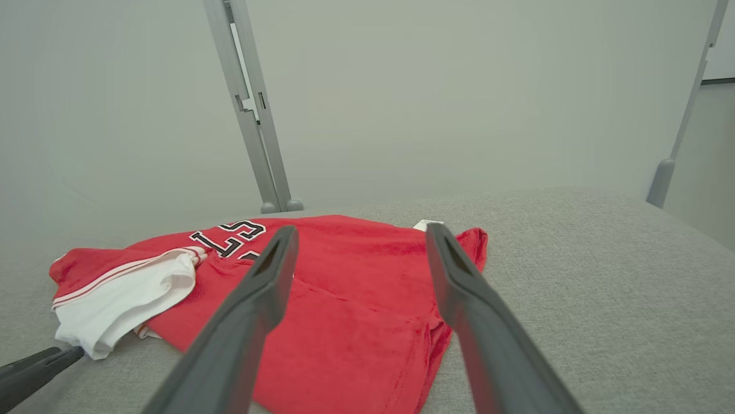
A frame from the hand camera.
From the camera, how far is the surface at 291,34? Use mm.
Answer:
638 mm or so.
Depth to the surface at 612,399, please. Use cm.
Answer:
19.4 cm, roughly.
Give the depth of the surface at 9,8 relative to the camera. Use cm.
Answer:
The depth is 57.1 cm.
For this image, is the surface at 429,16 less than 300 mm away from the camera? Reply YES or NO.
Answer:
NO
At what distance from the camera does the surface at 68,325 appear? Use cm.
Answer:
Roughly 25.7 cm from the viewpoint.
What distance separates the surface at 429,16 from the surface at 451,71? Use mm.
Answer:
Straight line: 116 mm.
